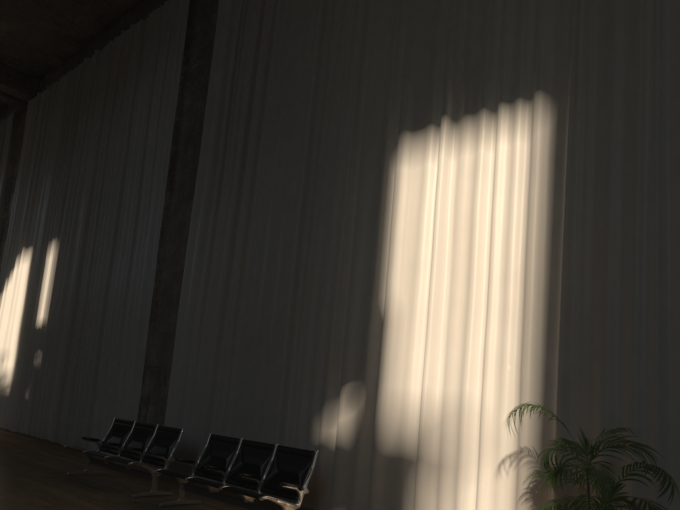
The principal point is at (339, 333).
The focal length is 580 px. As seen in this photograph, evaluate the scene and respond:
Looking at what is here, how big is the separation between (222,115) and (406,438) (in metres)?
6.21

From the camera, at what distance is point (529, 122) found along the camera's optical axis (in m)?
5.68

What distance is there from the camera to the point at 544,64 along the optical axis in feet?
18.4

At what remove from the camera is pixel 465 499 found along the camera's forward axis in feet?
18.0

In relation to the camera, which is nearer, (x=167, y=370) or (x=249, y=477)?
(x=249, y=477)

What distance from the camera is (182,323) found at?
30.0 feet

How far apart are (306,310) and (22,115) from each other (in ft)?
45.2

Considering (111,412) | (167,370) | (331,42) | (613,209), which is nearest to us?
(613,209)

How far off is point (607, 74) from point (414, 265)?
2.49 metres

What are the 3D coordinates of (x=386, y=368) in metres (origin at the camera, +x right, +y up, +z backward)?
(0.50, -0.37, -6.28)

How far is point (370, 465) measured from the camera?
20.9ft

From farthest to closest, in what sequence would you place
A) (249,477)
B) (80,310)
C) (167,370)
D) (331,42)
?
(80,310) → (167,370) → (331,42) → (249,477)

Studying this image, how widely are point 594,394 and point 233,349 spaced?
4.90m

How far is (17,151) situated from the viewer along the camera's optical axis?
53.5 feet

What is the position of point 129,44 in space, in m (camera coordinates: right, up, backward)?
(-4.33, 5.96, -12.00)

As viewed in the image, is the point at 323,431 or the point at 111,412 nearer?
the point at 323,431

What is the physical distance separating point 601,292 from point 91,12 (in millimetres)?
12893

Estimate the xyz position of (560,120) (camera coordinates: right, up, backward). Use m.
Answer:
(2.06, 1.99, -5.45)

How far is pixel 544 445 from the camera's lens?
16.8 ft

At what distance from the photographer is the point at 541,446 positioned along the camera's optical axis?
16.8 ft

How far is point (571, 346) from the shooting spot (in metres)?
5.05

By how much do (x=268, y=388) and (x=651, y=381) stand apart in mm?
4507

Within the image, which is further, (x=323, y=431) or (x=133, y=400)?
(x=133, y=400)
